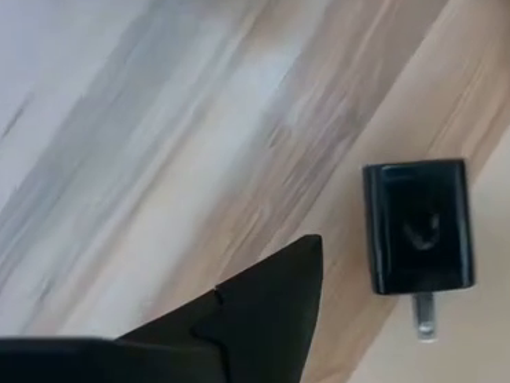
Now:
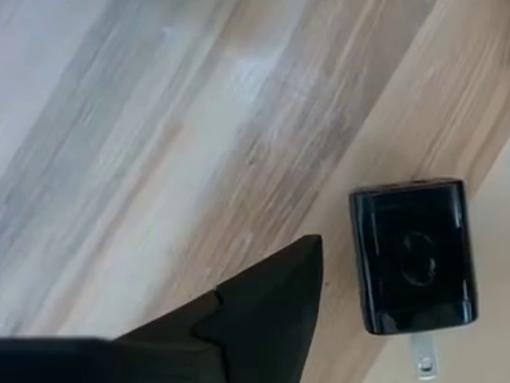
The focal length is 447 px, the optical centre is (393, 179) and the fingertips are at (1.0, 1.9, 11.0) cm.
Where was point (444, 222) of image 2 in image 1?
[448, 193]
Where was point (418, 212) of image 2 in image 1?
[425, 183]
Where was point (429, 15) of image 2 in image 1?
[437, 20]
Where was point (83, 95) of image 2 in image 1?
[123, 80]
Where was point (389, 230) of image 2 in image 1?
[397, 200]
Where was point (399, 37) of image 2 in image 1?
[410, 38]
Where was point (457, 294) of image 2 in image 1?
[457, 259]
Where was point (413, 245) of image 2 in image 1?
[419, 212]
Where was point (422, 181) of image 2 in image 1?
[429, 160]
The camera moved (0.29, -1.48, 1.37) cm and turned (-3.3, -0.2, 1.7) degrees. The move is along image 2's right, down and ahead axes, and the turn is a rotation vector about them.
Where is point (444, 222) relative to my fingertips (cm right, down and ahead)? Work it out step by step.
Same point in image 1: (448, 193)
Lens distortion: small
Corrected for the turn = (448, 193) rotated by (3.3, 0.2, -1.7) degrees = (450, 166)
Shift in y = 166 - 222 = -56 px
Pixels from centre = 166 - 179 = -13 px
Depth = (focal length * move down - pixels from centre * move ahead) / shift = (447 * (-1.48) - (-13) * 1.37) / (-56) = (-661.56 - (-17.81)) / (-56) = -643.75 / (-56) = 11.5 cm
Right of the camera = (x - centre x) * depth / focal length = (444 - 393) * 11.5 / 447 = 1.3 cm
Down from the camera = (y - centre y) * depth / focal length = (222 - 179) * 11.5 / 447 = 1.1 cm
Offset = (right, down, depth) - fingertips = (1.3, 1.1, 11.5) - (1.0, 1.9, 11.0) = (0.3, -0.8, 0.5) cm
Between the fingers? maybe
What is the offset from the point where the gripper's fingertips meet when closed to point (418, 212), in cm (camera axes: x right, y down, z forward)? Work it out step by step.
Same point in image 1: (425, 183)
Lens distortion: small
Corrected for the turn = (425, 183) rotated by (3.3, 0.2, -1.7) degrees = (426, 156)
Shift in y = 156 - 212 = -56 px
Pixels from centre = 156 - 179 = -23 px
Depth = (focal length * move down - pixels from centre * move ahead) / shift = (447 * (-1.48) - (-23) * 1.37) / (-56) = (-661.56 - (-31.51)) / (-56) = -630.05 / (-56) = 11.3 cm
Right of the camera = (x - centre x) * depth / focal length = (418 - 393) * 11.3 / 447 = 0.6 cm
Down from the camera = (y - centre y) * depth / focal length = (212 - 179) * 11.3 / 447 = 0.8 cm
Offset = (right, down, depth) - fingertips = (0.6, 0.8, 11.3) - (1.0, 1.9, 11.0) = (-0.4, -1.1, 0.3) cm
Between the fingers? maybe
